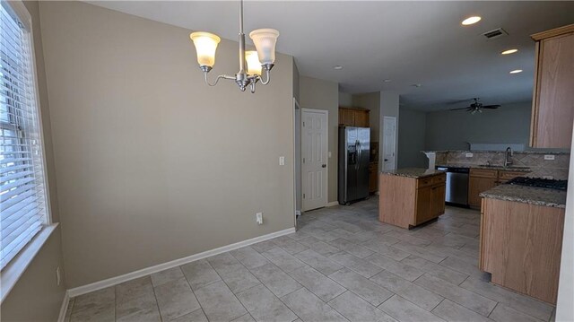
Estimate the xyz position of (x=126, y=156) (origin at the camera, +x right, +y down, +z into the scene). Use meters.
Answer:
(-1.58, -0.04, 2.43)

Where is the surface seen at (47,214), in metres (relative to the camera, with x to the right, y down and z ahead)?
(-1.88, 0.42, 1.92)

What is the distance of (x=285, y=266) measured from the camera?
2.73 metres

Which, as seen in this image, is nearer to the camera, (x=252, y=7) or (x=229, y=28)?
(x=252, y=7)

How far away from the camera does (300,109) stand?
4637 mm

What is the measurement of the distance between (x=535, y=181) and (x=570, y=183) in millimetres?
2201

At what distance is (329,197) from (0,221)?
4.68 metres

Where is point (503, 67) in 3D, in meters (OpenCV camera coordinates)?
(3.67, -1.58, 4.15)

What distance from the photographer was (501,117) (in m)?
8.77

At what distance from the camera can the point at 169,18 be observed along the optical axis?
2.48 metres

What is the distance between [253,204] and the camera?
10.9ft

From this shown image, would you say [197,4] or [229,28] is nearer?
[197,4]

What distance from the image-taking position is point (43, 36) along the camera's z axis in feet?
6.68

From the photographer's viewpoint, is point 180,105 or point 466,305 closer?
point 466,305

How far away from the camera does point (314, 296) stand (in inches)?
86.6

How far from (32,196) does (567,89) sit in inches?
160

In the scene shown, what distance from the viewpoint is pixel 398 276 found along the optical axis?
2496 mm

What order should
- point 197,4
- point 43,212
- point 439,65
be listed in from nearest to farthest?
point 43,212 → point 197,4 → point 439,65

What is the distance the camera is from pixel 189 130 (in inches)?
108

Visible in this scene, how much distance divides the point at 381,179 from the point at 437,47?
2062 mm

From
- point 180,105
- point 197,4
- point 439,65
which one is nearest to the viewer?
point 197,4

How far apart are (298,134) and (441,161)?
3.46m

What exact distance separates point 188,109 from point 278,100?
1240 mm
